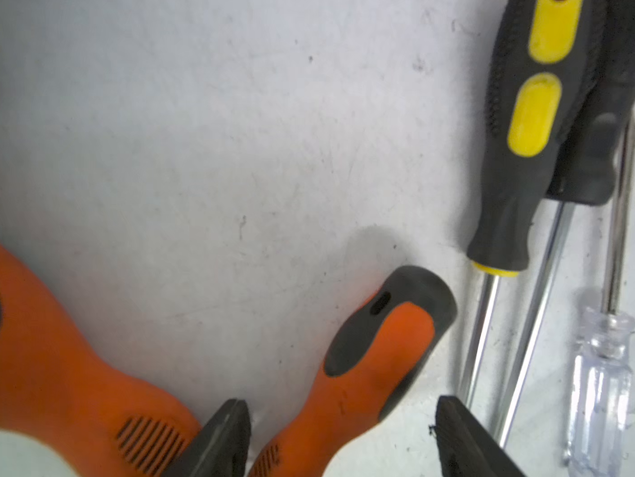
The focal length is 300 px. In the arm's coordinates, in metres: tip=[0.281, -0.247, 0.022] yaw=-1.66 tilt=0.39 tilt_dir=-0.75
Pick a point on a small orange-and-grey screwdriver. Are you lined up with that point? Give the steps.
Small orange-and-grey screwdriver: at (372, 355)
Spot straight below the gripper: (331, 408)
Error right in the image ≈ 0.008 m
Error up in the image ≈ 0.023 m
Image right, in the arm's axes = (cos(yaw), sin(yaw)) = (cos(-1.66), sin(-1.66)) = (-0.089, -0.996)
Image up, in the arm's axes = (-sin(yaw), cos(yaw)) = (0.996, -0.089)
Move = error right × image right + error up × image up = 0.008 × (-0.089, -0.996) + 0.023 × (0.996, -0.089) = (0.022, -0.010) m
Goal = tip + move = (0.281, -0.247) + (0.022, -0.010) = (0.303, -0.257) m
Length of the move = √(0.022² + (-0.010)²) = 0.024 m
Lined up (within 0.02 m)? 0.024 ≥ 0.02, so no
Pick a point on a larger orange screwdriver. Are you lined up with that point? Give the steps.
Larger orange screwdriver: at (3, 341)
Spot straight below the gripper: (331, 408)
Error right in the image ≈ -0.071 m
Error up in the image ≈ 0.037 m
Image right, in the arm's axes = (cos(yaw), sin(yaw)) = (cos(-1.66), sin(-1.66)) = (-0.089, -0.996)
Image up, in the arm's axes = (-sin(yaw), cos(yaw)) = (0.996, -0.089)
Move = error right × image right + error up × image up = -0.071 × (-0.089, -0.996) + 0.037 × (0.996, -0.089) = (0.043, 0.067) m
Goal = tip + move = (0.281, -0.247) + (0.043, 0.067) = (0.324, -0.180) m
Length of the move = √(0.043² + 0.067²) = 0.080 m
Lined up (within 0.02 m)? 0.080 ≥ 0.02, so no
